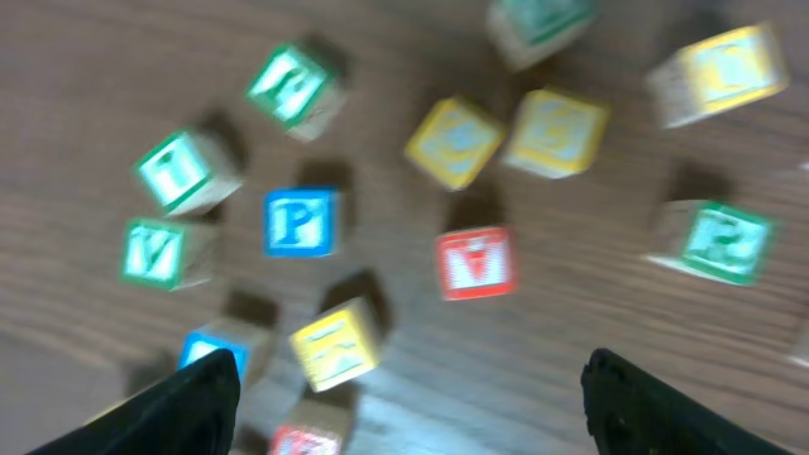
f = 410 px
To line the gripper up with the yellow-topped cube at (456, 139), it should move 0.9 inches right and 1.1 inches up.
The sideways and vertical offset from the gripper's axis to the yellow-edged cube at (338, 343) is 1.2 inches left and 2.3 inches down.
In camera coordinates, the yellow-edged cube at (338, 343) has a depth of 7.4 inches.
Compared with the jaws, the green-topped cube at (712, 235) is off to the right.
